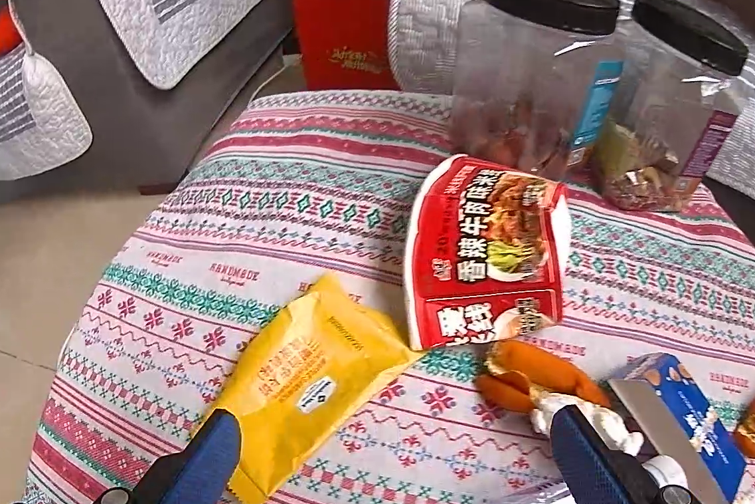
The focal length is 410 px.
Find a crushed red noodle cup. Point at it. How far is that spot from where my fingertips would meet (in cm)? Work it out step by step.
Where the fingertips would meet: at (395, 409), depth ~ 13.1 cm
Crushed red noodle cup: at (487, 248), depth ~ 21.5 cm
Forward = object depth - fingertip depth = 21.5 - 13.1 = 8.4 cm
Right of the fingertips ~ 4.9 cm
Down from the fingertips ~ -6.4 cm
Straight-line distance = sqrt(forward**2 + right**2 + down**2) = sqrt(8.4**2 + 4.9**2 + (-6.4)**2) = 11.6 cm
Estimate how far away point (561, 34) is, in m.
0.18
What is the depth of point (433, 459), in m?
0.20
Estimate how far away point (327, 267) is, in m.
0.26
